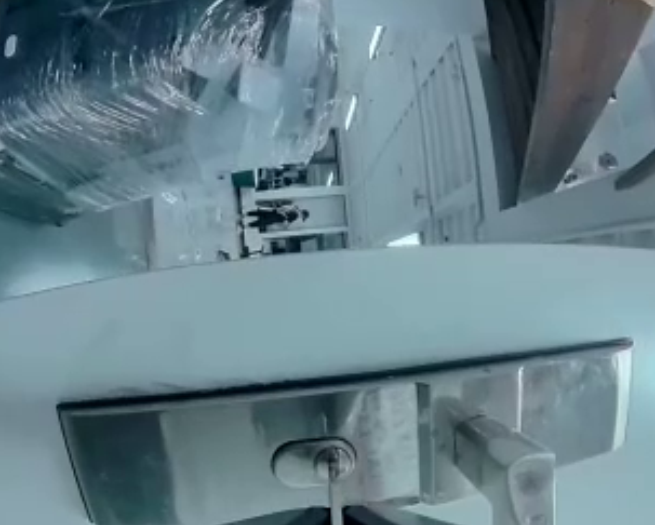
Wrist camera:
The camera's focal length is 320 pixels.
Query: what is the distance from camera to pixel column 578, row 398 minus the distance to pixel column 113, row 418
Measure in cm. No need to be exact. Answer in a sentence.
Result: The depth offset of pixel column 578, row 398 relative to pixel column 113, row 418 is 2 cm.
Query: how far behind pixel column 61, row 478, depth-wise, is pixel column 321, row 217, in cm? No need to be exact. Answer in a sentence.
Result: Subtracting the depth of pixel column 61, row 478 from that of pixel column 321, row 217 gives 569 cm.
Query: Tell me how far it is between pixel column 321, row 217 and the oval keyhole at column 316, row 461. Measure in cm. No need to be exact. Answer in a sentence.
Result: Measured point to point, pixel column 321, row 217 and the oval keyhole at column 316, row 461 are 575 cm apart.
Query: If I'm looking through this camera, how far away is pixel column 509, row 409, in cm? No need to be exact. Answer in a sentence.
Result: The estimated depth of pixel column 509, row 409 from the camera is 14 cm.
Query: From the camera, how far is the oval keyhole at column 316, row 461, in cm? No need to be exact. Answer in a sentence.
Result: The oval keyhole at column 316, row 461 is at a depth of 13 cm.
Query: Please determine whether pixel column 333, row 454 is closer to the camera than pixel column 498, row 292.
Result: Yes.
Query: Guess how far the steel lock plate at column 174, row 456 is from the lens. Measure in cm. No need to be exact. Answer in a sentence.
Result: The steel lock plate at column 174, row 456 is at a depth of 13 cm.
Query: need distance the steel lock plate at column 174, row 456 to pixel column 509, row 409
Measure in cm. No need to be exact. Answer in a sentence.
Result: The vector from the steel lock plate at column 174, row 456 to pixel column 509, row 409 has a length of 17 cm.
